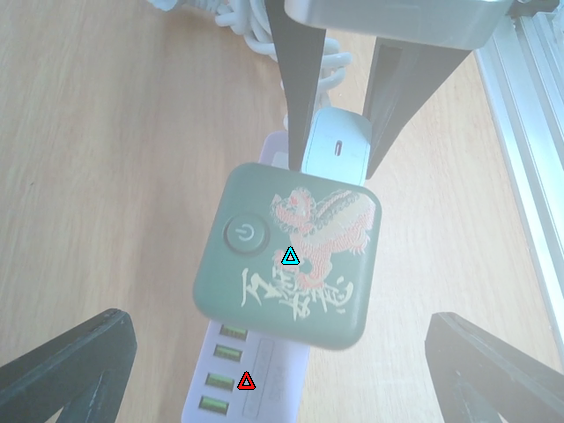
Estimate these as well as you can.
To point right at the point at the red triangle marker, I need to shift 13 mm left and 41 mm down.
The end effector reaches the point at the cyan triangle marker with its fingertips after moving 3 mm right, 10 mm up and 23 mm forward.
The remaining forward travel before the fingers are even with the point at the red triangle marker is 15 mm.
